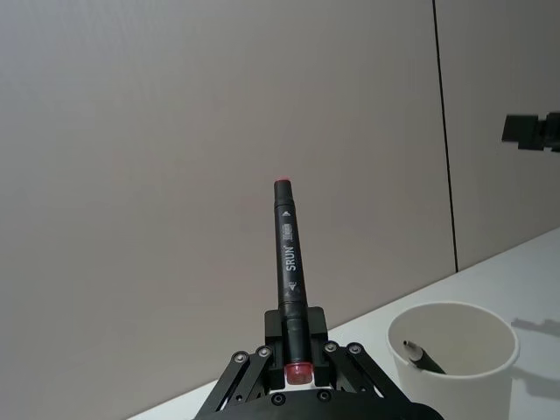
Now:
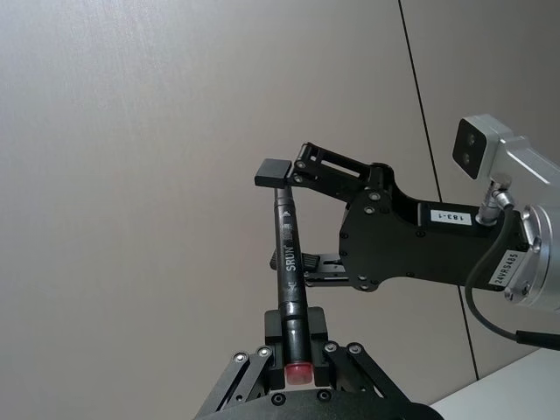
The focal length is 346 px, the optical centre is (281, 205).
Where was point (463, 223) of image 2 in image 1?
moved
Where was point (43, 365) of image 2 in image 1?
[14, 252]
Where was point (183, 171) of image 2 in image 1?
[147, 41]
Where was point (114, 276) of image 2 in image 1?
[78, 161]
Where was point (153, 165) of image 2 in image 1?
[110, 32]
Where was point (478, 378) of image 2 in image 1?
[457, 270]
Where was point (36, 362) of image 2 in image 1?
[6, 250]
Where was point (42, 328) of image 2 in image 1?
[6, 216]
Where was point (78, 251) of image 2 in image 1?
[33, 133]
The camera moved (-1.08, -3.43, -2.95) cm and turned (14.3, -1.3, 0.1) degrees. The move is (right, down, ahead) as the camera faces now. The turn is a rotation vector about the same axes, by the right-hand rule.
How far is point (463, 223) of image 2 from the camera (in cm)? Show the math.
In image 1: it moved, so can't triangulate
Depth by eye: about 18.1 cm
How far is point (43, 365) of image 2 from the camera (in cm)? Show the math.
In image 1: (14, 252)
Lens distortion: small
Without the rotation = (14, 252) rotated by (-14.3, 1.3, -0.1) degrees = (9, 344)
Shift in x = 9 - 43 = -34 px
Pixels from centre = 9 - 281 = -272 px
Depth = (focal length * move right - pixels from centre * move ahead) / shift = (346 * (-1.08) - (-272) * (-2.95)) / (-34) = (-373.68 - 802.4) / (-34) = -1176.08 / (-34) = 34.6 cm
